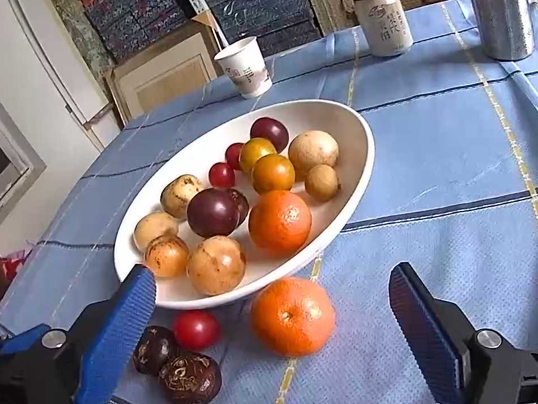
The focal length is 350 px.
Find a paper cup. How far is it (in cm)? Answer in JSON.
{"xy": [241, 60], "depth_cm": 51.2}
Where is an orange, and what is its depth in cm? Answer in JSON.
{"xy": [292, 314], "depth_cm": 17.4}
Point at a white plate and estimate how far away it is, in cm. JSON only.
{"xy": [339, 120], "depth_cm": 32.2}
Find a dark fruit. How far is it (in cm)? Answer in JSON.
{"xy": [191, 378], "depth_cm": 18.2}
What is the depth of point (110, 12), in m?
1.470
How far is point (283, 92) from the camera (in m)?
0.512
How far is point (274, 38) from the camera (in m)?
1.372
